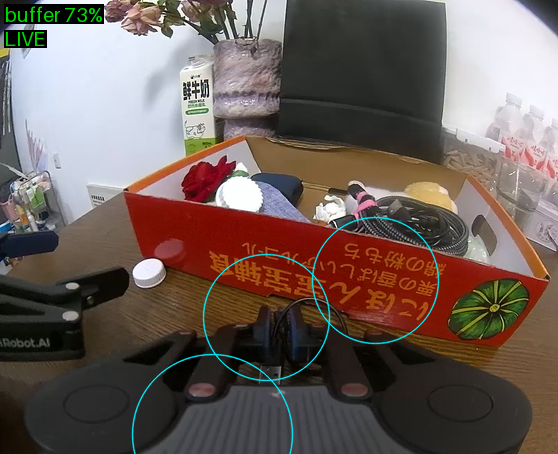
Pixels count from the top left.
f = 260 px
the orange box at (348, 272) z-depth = 5.8 inches
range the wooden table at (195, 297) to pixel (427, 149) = 13.9 inches
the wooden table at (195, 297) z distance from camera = 7.4 inches
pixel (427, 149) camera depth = 12.3 inches
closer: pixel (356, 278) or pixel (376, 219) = Pixel (356, 278)
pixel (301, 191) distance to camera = 12.5 inches
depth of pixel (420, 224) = 6.5 inches
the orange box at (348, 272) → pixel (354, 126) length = 11.5 inches
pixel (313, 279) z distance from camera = 6.3 inches
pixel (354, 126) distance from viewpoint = 13.7 inches
